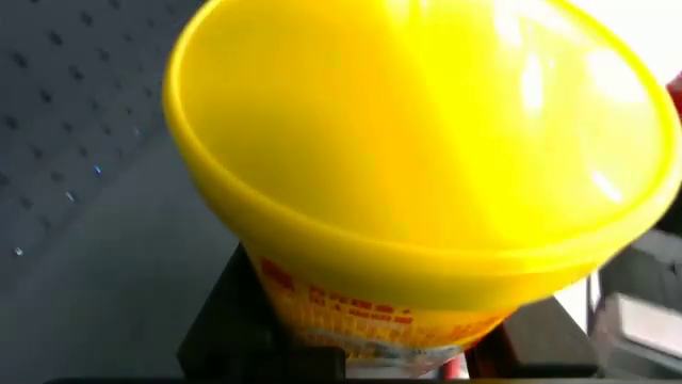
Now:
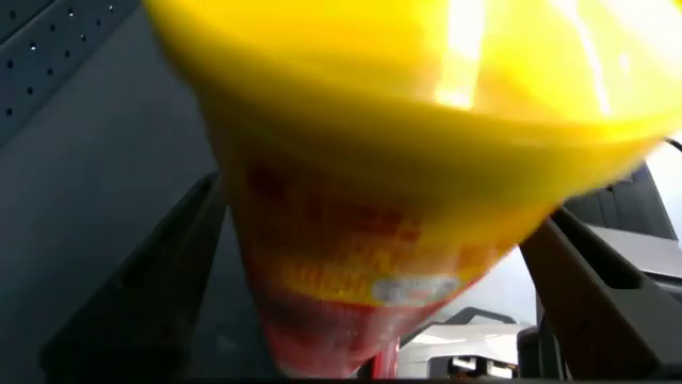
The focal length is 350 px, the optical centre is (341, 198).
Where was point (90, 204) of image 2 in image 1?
[191, 217]
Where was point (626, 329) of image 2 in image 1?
on the gripper
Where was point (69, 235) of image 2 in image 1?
[173, 244]
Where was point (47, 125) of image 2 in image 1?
[158, 137]
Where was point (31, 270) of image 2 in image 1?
[140, 272]
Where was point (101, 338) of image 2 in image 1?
on the gripper
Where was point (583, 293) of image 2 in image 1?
on the gripper
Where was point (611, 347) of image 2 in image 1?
on the gripper
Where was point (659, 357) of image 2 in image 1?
on the gripper
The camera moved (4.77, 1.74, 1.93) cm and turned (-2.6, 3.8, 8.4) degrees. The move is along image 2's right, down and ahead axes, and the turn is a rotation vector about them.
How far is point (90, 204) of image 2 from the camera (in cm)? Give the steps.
Match in image 1: (191, 217)
Lens distortion: small
Without the rotation = (191, 217) rotated by (2.6, -3.8, -8.4) degrees = (167, 226)
Parallax in x = 167 - 90 = 77 px
Pixels from centre = 167 - 341 = -174 px
Depth = (focal length * move right - pixels from centre * move ahead) / parallax = (350 * 4.77 - (-174) * 1.93) / 77 = (1669.5 - (-335.82)) / 77 = 2005.32 / 77 = 26.0 cm
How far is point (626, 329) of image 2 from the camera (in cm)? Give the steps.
Match in image 1: it moves with the camera, so can't triangulate
Depth by eye: about 7.3 cm
